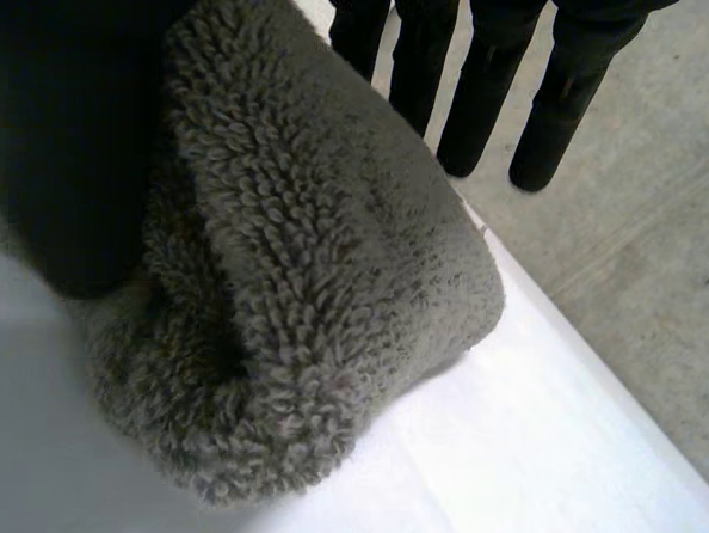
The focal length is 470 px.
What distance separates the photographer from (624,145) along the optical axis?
0.620 m

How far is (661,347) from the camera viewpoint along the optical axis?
57.5 cm

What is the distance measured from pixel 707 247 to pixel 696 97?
0.189 meters

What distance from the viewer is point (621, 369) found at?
59.5cm

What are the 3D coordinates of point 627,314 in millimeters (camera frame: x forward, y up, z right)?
(599, -61, 346)

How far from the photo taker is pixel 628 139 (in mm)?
618

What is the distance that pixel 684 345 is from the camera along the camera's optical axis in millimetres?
562

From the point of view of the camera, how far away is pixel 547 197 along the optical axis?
2.197 feet

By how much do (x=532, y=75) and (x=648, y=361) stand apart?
1.408 ft

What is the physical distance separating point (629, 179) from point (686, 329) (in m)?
0.198

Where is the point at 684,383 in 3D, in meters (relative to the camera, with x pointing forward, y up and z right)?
(0.558, -0.138, 0.390)

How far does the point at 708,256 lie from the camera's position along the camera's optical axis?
55.8 centimetres

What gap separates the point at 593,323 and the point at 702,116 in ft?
0.937

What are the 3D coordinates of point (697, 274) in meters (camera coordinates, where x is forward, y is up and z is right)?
(0.562, -0.009, 0.410)

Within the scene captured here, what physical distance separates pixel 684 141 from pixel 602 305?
0.742ft

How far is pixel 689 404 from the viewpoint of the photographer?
0.554 meters

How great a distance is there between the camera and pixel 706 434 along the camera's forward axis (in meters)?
0.543

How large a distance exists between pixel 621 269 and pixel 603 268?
0.021m
